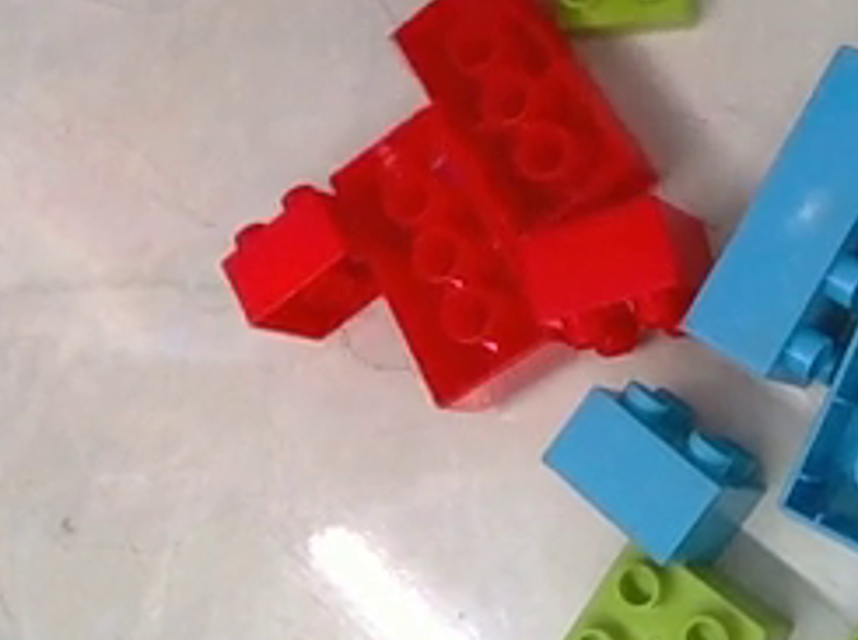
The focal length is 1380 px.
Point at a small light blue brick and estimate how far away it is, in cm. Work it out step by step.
Position in the image: (632, 449)
Opposite edges: (576, 410), (734, 531)
Size in the image = √((734 - 576)² + (531 - 410)²) = 199 px
Actual size ≈ 3.9 cm
Distance = focal length · actual size / size in the image = 1380 · 3.9 / 199 = 27.0 cm
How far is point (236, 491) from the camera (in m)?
0.356
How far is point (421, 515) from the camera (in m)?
0.325
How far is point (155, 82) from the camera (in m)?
0.405
